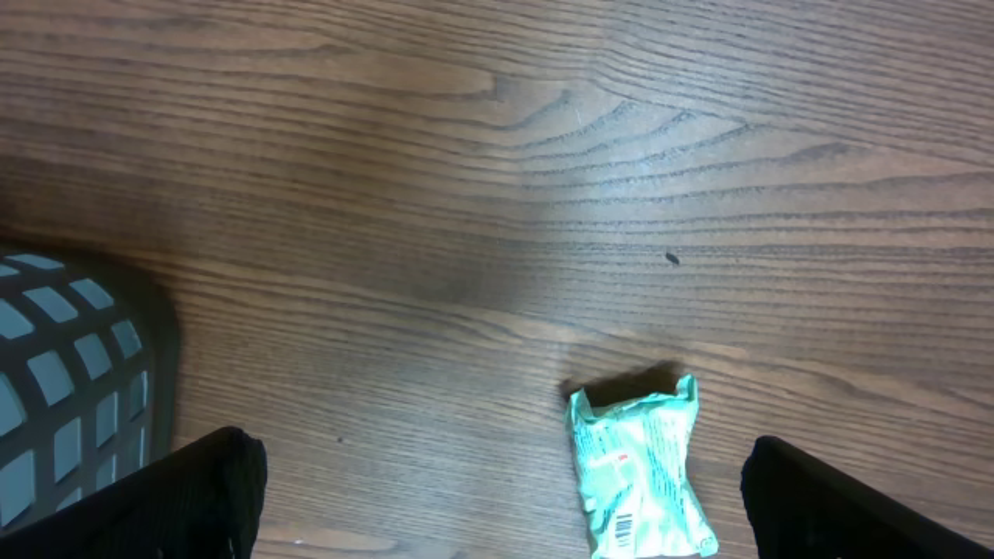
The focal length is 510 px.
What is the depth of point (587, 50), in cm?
24.9
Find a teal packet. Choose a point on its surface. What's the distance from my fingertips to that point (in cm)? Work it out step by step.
Where the fingertips would meet: pixel (494, 459), depth ≈ 9.5 cm
Teal packet: pixel (646, 522), depth ≈ 28.4 cm
Forward = object depth - fingertip depth = 28.4 - 9.5 = 18.9 cm
Right of the fingertips ≈ 8.5 cm
Down from the fingertips ≈ 10.3 cm
Straight-line distance = sqrt(forward^2 + right^2 + down^2) = sqrt(18.9^2 + 8.5^2 + 10.3^2) = 23.1 cm
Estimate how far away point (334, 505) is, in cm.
31.4
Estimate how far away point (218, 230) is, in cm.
27.2
